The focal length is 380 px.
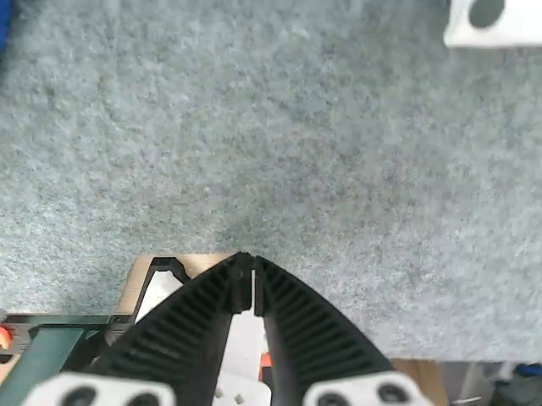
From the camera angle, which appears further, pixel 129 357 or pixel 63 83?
pixel 63 83

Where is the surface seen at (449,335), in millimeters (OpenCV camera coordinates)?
(106, 83, 240)

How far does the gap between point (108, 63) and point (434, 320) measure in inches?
8.76

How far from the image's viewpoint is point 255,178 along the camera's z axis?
0.186 meters

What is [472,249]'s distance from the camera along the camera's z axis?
0.201 metres

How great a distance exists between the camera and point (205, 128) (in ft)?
0.567

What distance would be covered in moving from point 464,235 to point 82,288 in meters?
0.228

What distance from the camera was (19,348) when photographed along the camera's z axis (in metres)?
0.282

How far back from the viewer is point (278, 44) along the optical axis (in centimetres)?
15.0

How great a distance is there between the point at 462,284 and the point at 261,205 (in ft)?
0.400

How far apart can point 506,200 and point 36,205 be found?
9.45 inches

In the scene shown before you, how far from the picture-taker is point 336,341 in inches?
3.65

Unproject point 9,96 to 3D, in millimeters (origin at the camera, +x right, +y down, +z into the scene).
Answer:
(-122, -48, 172)

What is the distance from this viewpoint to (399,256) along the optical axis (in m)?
0.207

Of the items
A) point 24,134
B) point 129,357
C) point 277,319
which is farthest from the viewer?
point 24,134

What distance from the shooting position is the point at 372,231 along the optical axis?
0.198 metres

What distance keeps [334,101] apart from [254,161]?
46 millimetres

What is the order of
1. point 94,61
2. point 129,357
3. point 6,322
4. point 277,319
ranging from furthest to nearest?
point 6,322 > point 94,61 > point 277,319 > point 129,357

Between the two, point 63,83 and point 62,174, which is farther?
point 62,174

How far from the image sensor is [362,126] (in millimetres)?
166

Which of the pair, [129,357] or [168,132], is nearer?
[129,357]

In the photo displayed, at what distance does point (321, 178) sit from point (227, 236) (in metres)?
0.062

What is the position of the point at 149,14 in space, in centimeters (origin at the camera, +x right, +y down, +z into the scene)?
(-5.0, -7.3, 14.8)
